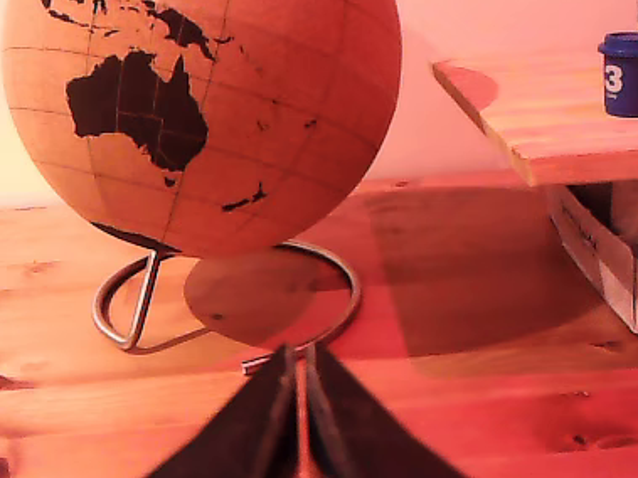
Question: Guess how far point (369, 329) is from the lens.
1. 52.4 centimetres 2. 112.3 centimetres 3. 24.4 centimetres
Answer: 1

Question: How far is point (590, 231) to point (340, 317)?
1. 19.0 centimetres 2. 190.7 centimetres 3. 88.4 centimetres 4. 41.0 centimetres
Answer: 1

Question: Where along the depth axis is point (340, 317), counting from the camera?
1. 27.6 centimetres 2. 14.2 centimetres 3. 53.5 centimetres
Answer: 3

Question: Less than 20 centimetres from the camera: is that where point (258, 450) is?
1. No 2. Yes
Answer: 2

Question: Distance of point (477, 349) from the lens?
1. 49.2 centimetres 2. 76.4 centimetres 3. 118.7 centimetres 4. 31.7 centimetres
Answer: 1

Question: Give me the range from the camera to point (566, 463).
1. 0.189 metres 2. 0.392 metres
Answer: 2

